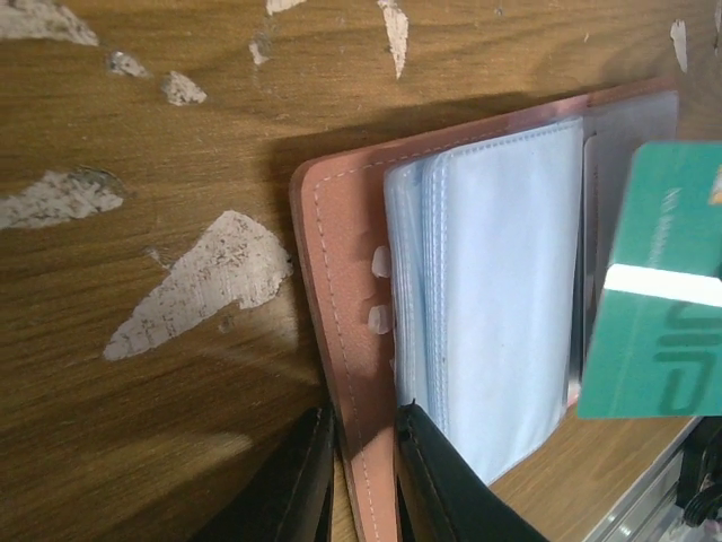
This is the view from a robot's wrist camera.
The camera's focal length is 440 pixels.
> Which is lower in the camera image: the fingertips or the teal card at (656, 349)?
In the camera image, the fingertips appear lower than the teal card at (656, 349).
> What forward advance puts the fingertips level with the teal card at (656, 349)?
36 mm along the approach axis.
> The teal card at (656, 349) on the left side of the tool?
No.
